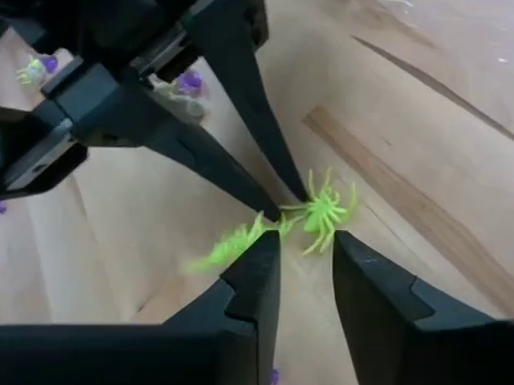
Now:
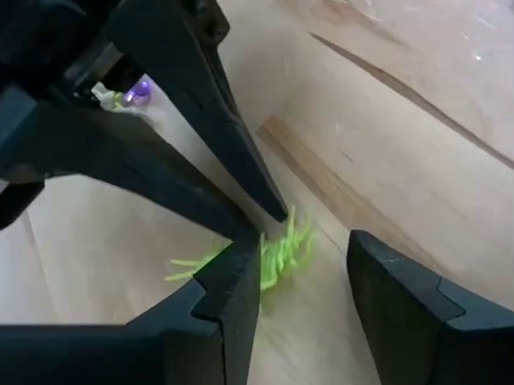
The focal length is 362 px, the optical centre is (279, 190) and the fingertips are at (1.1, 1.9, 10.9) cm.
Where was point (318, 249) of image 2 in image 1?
[359, 218]
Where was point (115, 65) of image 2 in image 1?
[173, 59]
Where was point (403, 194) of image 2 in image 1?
[435, 172]
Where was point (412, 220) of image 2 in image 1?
[443, 193]
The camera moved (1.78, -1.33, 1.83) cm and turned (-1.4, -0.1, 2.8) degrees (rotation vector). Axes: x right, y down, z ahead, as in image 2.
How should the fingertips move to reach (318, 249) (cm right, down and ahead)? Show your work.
Match in image 1: (359, 218)
Lens distortion: small
With the camera's turn undone = (359, 218) rotated by (1.4, 0.1, -2.8) degrees = (361, 205)
Shift in y = 205 - 249 = -44 px
Pixels from centre = 205 - 190 = 15 px
Depth = (focal length × move down - pixels from centre × move ahead) / shift = (362 × (-1.33) - 15 × 1.83) / (-44) = (-481.46 - 27.45) / (-44) = -508.91 / (-44) = 11.6 cm
Right of the camera = (x - centre x) × depth / focal length = (318 - 279) × 11.6 / 362 = 1.2 cm
Down from the camera = (y - centre y) × depth / focal length = (249 - 190) × 11.6 / 362 = 1.9 cm
Offset = (right, down, depth) - fingertips = (1.2, 1.9, 11.6) - (1.1, 1.9, 10.9) = (0.1, 0.0, 0.7) cm
Would the fingertips close on that exact spot? maybe
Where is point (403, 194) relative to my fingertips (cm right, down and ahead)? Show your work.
Match in image 1: (435, 172)
Lens distortion: small
With the camera's turn undone = (435, 172) rotated by (1.4, 0.1, -2.8) degrees = (435, 155)
Shift in y = 155 - 194 = -39 px
Pixels from centre = 155 - 190 = -35 px
Depth = (focal length × move down - pixels from centre × move ahead) / shift = (362 × (-1.33) - (-35) × 1.83) / (-39) = (-481.46 - (-64.05)) / (-39) = -417.41 / (-39) = 10.7 cm
Right of the camera = (x - centre x) × depth / focal length = (403 - 279) × 10.7 / 362 = 3.7 cm
Down from the camera = (y - centre y) × depth / focal length = (194 - 190) × 10.7 / 362 = 0.1 cm
Offset = (right, down, depth) - fingertips = (3.7, 0.1, 10.7) - (1.1, 1.9, 10.9) = (2.6, -1.8, -0.2) cm
Would the fingertips close on that exact spot? maybe
